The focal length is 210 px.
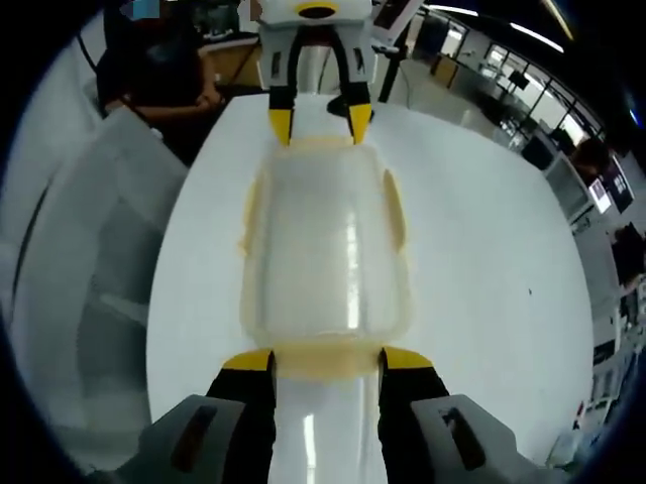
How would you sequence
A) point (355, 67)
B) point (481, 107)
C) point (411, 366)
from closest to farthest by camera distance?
point (411, 366)
point (355, 67)
point (481, 107)

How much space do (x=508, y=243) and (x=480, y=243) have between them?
0.091 metres

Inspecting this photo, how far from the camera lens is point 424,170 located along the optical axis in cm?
33.2

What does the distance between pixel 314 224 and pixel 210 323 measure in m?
0.150

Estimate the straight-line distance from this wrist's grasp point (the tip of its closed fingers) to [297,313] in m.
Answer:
0.053

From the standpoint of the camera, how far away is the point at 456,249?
266mm

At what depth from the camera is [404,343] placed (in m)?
0.203

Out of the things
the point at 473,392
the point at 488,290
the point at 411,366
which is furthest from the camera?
the point at 488,290

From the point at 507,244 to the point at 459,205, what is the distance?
127 mm

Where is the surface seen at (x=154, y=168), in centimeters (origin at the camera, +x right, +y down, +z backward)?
(-25.4, -11.7, -22.5)

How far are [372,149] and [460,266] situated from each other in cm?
23.6

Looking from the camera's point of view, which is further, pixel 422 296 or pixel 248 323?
pixel 422 296

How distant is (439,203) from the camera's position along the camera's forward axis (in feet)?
0.990

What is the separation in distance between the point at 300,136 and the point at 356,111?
0.193 meters

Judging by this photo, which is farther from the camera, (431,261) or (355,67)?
(431,261)

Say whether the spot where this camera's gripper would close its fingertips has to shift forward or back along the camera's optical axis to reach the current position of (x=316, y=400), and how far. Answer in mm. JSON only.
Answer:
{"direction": "forward", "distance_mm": 41}

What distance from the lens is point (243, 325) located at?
193mm

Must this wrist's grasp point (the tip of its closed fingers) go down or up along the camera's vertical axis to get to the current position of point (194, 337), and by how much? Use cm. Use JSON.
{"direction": "down", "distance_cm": 3.9}

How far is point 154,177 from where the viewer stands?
8.98 inches

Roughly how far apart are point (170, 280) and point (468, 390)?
1.279 ft

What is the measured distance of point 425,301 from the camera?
0.226m

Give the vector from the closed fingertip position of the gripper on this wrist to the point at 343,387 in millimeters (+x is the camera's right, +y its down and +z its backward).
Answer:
(6, 83, -49)

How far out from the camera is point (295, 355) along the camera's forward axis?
0.112m

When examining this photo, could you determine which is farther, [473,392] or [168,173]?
[168,173]

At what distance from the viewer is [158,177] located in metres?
0.235

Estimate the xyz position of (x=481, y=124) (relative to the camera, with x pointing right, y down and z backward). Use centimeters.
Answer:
(264.3, -209.3, -244.9)

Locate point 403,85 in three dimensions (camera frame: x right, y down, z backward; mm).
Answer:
(1210, -2560, -2482)
